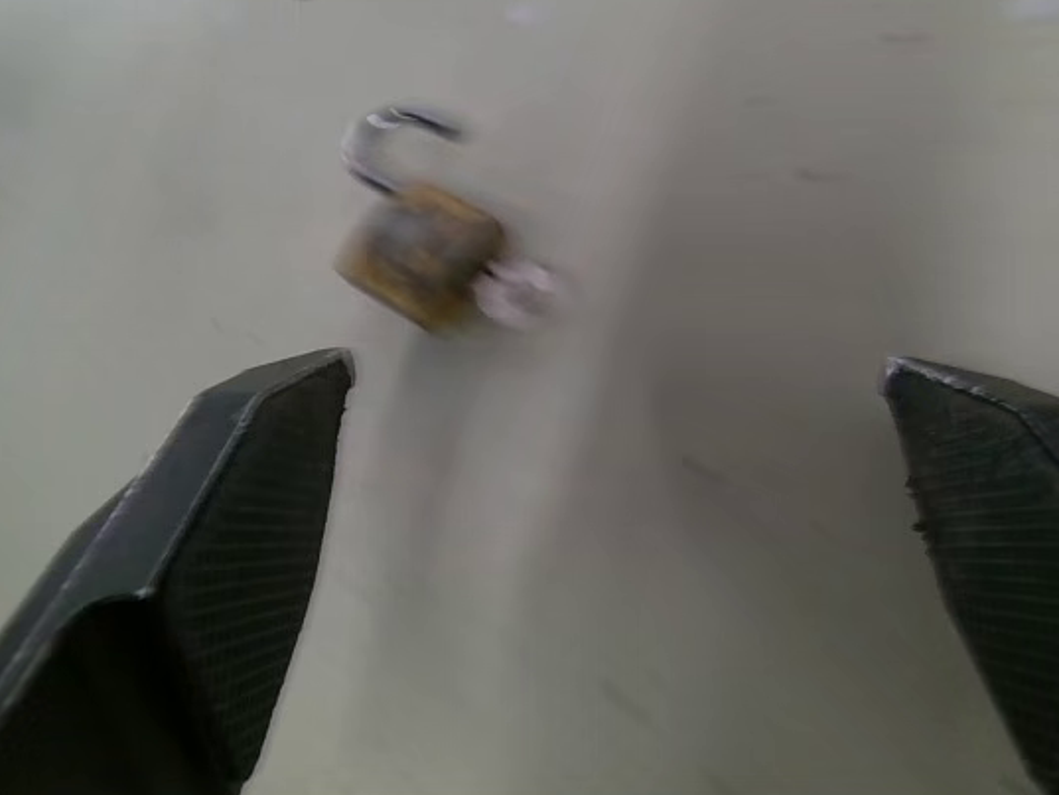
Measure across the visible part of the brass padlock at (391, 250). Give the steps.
Actual size ≈ 2.4 cm
Opposite edges: (346, 278), (471, 203)
Apparent size = sqrt((471 - 346)^2 + (278 - 203)^2) = 146 px
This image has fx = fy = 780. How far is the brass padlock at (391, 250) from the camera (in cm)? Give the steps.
Distance from the camera = focal length * actual size / apparent size = 780 * 2.4 / 146 = 12.8 cm
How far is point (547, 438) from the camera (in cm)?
11.6
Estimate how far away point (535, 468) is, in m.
0.115
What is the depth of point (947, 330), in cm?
9.9
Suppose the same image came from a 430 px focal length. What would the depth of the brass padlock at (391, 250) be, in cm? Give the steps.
Distance from the camera = focal length * actual size / apparent size = 430 * 2.4 / 146 = 7.1 cm
